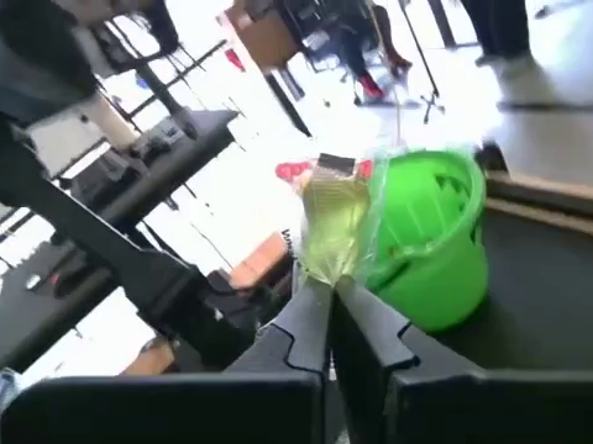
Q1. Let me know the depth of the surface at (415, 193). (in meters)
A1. 0.432m.

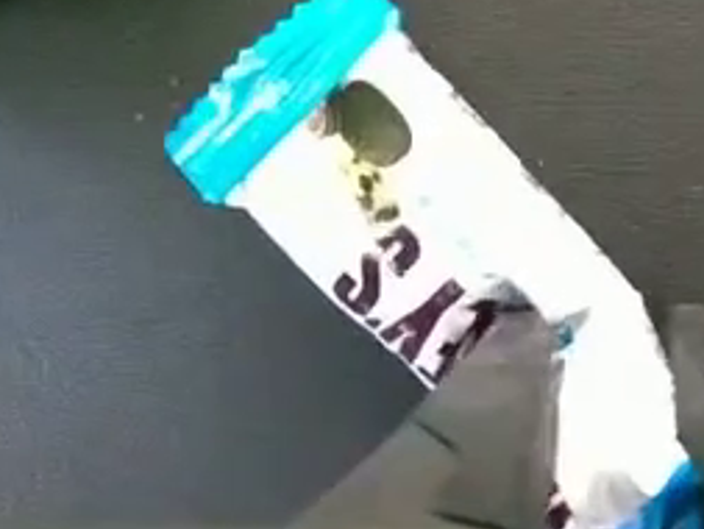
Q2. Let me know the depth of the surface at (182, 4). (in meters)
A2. 0.114m.

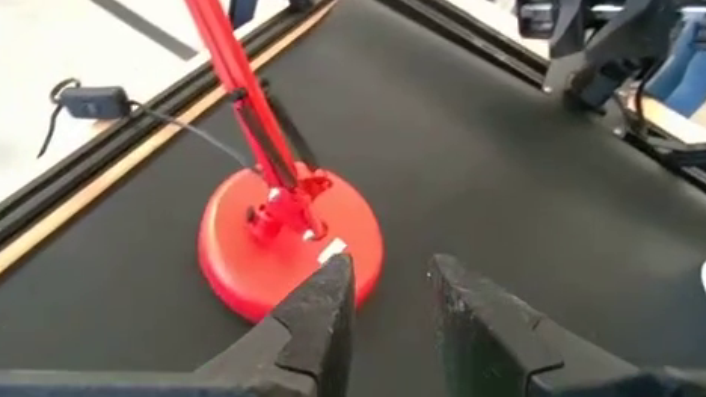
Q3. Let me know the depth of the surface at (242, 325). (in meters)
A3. 0.360m.

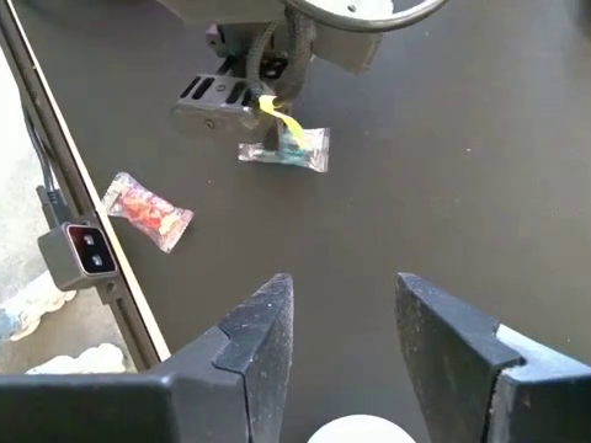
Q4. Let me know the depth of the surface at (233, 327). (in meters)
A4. 0.072m.

